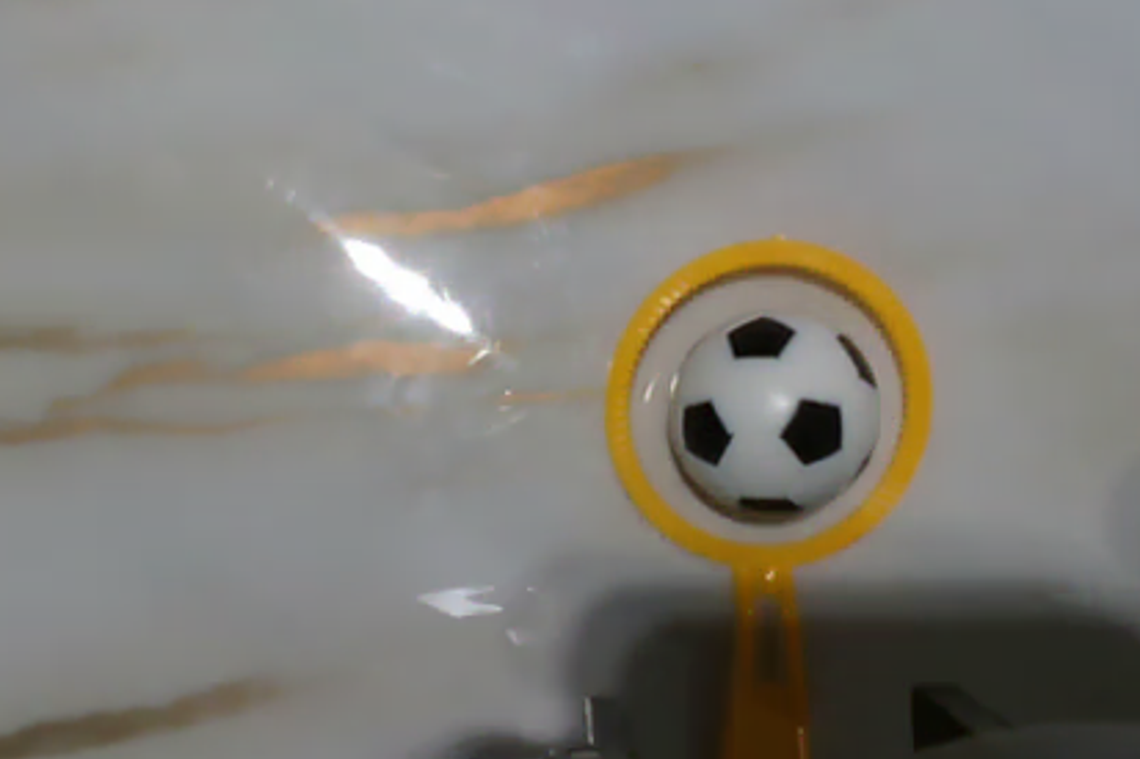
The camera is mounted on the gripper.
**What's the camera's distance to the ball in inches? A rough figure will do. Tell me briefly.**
It's roughly 8 inches from the lens.

